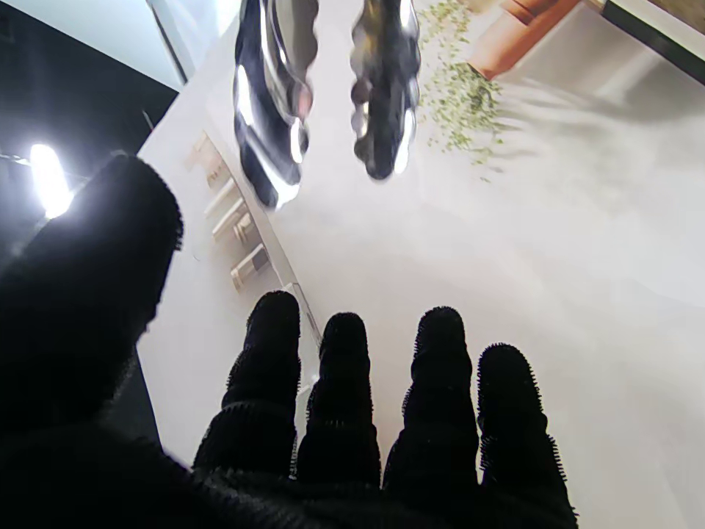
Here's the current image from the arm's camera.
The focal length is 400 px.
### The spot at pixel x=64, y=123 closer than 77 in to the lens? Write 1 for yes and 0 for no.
0

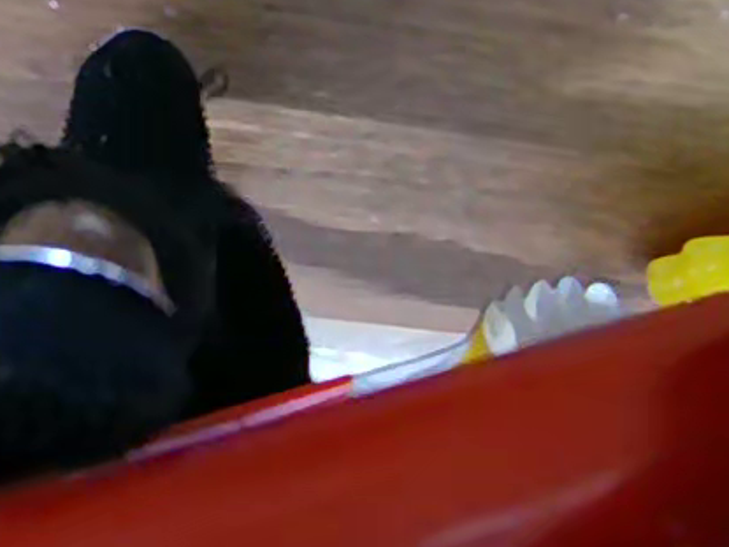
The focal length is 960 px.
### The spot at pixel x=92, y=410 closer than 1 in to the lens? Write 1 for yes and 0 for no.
0

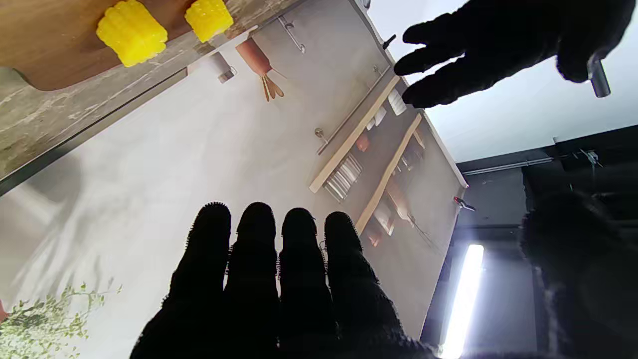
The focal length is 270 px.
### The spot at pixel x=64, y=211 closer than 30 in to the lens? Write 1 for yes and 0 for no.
1

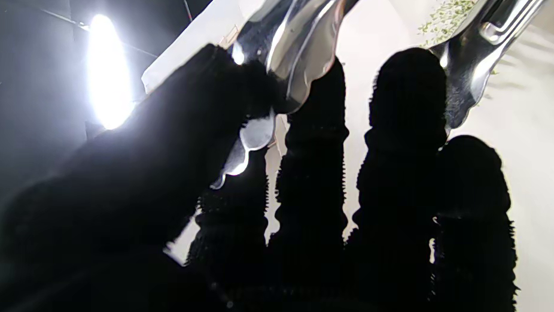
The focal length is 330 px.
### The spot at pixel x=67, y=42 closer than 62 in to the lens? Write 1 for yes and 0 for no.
0

